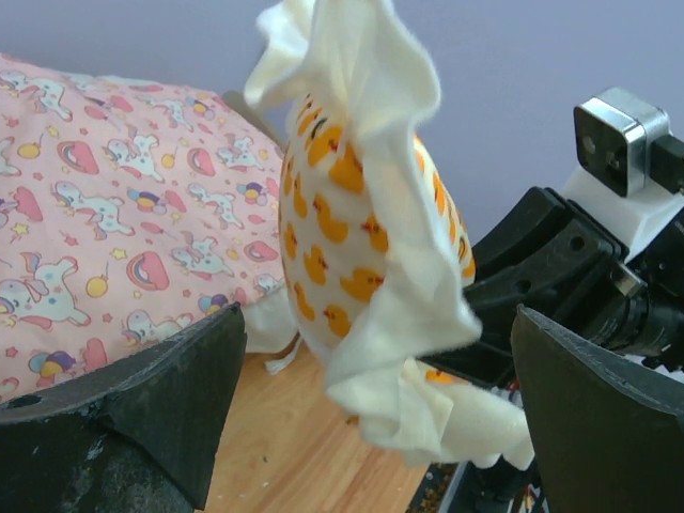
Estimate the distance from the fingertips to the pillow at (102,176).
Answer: 14.3 inches
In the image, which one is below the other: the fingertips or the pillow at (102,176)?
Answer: the fingertips
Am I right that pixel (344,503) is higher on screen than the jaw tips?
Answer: no
